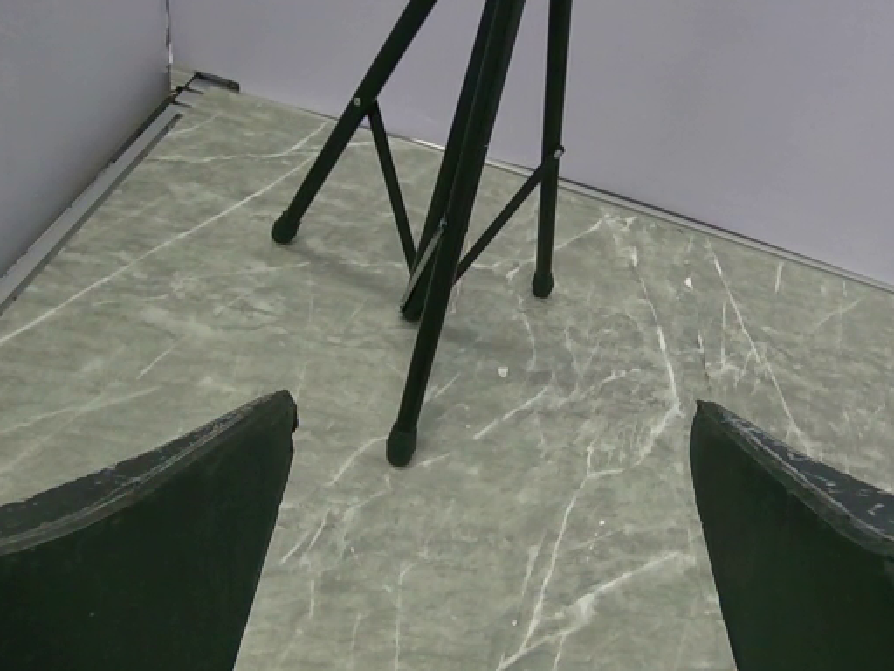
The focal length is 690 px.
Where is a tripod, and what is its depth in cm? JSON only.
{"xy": [437, 264], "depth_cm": 38.3}
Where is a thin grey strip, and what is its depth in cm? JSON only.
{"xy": [158, 130], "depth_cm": 61.7}
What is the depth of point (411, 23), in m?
0.390
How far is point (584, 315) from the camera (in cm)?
59.6
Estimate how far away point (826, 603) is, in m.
0.083
